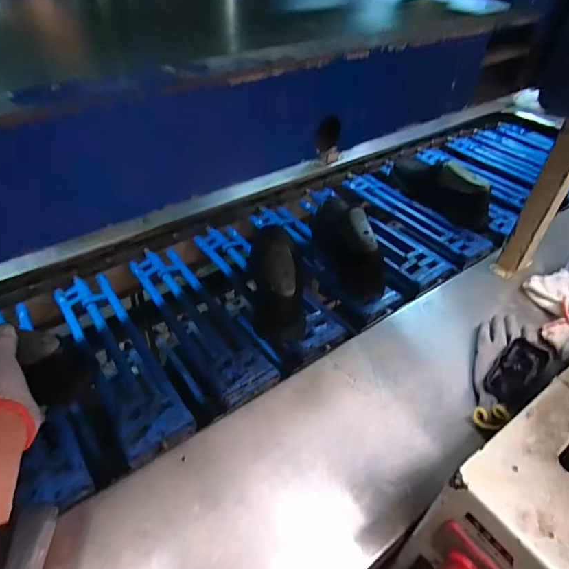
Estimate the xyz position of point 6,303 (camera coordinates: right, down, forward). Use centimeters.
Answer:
(-49.9, 3.3, 73.7)

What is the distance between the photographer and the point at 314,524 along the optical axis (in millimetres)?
455

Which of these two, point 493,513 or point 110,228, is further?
point 110,228

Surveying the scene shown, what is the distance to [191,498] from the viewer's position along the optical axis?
459mm

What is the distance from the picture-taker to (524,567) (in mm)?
312

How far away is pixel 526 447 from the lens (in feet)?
1.177

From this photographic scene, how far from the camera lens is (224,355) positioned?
644 mm

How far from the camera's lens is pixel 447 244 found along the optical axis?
880mm

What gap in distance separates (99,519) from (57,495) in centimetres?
6.1

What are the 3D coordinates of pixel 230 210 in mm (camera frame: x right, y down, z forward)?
(-125, -170, 952)

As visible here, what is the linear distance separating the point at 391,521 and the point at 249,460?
170 millimetres

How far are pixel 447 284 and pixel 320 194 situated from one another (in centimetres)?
41.2

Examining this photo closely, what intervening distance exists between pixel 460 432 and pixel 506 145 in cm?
111.8

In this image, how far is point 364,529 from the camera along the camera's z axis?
44.7cm

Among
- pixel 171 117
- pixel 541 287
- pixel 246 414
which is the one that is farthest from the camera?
pixel 541 287

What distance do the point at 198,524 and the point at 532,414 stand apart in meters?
0.352

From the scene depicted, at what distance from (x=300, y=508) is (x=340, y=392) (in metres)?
0.156

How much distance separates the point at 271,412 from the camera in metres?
0.538

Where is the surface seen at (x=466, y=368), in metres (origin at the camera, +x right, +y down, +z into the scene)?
(0.265, 0.123, 0.610)

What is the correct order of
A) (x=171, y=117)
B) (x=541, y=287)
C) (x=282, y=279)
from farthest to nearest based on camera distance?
(x=541, y=287) > (x=282, y=279) > (x=171, y=117)

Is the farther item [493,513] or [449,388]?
[449,388]

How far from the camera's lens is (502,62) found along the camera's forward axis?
454 mm

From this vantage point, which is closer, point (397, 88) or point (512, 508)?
point (512, 508)
